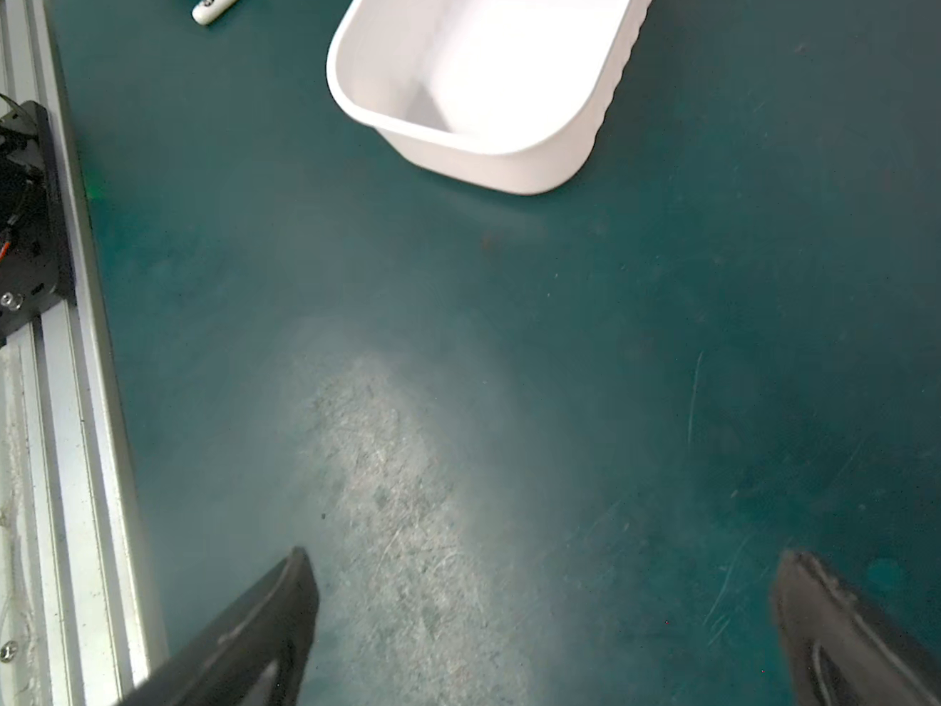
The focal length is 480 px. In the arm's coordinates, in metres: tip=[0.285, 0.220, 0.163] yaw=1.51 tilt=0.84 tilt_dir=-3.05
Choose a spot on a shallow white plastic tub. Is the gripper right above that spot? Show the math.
Shallow white plastic tub: at (475, 60)
Where the gripper would land: (590, 541)
Error right in the image ≈ -0.075 m
Error up in the image ≈ 0.302 m
Image right, in the arm's axes = (cos(yaw), sin(yaw)) = (cos(1.51), sin(1.51)) = (0.061, 0.998)
Image up, in the arm's axes = (-sin(yaw), cos(yaw)) = (-0.998, 0.061)
Move = error right × image right + error up × image up = -0.075 × (0.061, 0.998) + 0.302 × (-0.998, 0.061) = (-0.306, -0.056) m
Target = tip + move = (0.285, 0.220) + (-0.306, -0.056) = (-0.021, 0.164) m
Length of the move = √((-0.306)² + (-0.056)²) = 0.311 m
Lined up (within 0.02 m)? 0.311 ≥ 0.02, so no
